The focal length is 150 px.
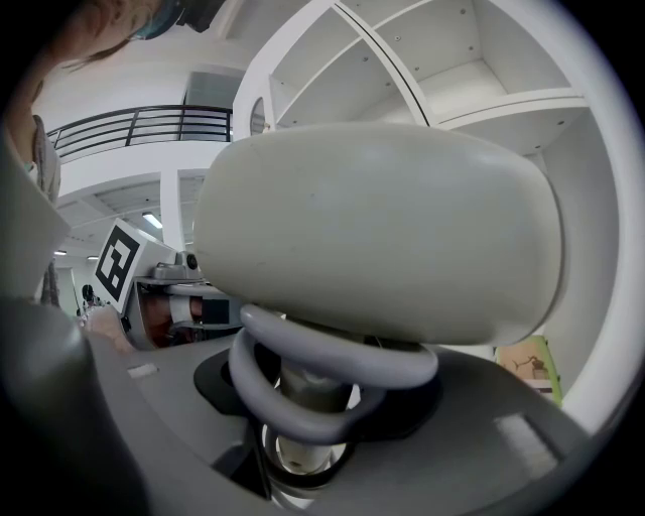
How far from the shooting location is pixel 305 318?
7.1cm

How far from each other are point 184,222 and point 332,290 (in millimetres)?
3787

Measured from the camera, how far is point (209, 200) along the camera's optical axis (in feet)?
0.207

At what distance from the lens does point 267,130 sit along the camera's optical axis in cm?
46.3

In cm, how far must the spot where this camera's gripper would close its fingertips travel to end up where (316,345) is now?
5.7

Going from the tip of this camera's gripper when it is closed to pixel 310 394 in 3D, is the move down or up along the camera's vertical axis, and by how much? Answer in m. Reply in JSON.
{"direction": "down", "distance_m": 0.027}

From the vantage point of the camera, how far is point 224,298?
0.108 metres

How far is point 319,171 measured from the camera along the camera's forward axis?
48 millimetres

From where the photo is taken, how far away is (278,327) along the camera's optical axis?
2.30 inches

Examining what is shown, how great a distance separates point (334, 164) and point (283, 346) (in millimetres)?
70

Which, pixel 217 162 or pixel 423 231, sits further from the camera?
pixel 217 162

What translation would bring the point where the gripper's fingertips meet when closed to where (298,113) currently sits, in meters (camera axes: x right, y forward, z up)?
(-0.074, 0.304, 0.539)

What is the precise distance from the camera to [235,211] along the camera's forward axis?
0.059 meters

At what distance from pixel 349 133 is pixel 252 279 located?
72 millimetres

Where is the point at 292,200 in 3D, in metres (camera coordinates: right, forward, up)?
(-0.010, 0.051, 0.019)

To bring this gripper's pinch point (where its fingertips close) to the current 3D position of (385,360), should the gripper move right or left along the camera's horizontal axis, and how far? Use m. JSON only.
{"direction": "right", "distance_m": 0.030}

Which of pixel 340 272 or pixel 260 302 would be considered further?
pixel 260 302

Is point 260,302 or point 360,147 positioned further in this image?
point 260,302

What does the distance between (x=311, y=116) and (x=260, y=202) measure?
60.9 cm

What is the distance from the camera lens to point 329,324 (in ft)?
0.226

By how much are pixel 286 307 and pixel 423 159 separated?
81 millimetres

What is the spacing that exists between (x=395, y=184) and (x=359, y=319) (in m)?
0.052

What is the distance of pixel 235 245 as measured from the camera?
6.2cm

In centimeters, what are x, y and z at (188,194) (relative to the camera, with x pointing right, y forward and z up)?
(-241.1, 213.4, 109.8)

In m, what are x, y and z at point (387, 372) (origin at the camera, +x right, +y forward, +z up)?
(0.024, 0.046, -0.043)
